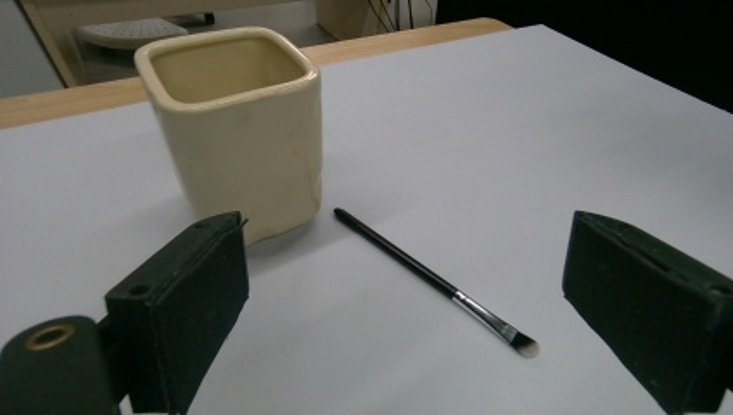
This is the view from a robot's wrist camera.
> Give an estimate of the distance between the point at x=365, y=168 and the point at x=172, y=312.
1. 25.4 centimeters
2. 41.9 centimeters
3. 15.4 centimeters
1. 25.4 centimeters
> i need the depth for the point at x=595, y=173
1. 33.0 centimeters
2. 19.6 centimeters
1. 33.0 centimeters
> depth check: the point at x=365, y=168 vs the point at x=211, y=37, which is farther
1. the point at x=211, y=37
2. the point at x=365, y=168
2. the point at x=365, y=168
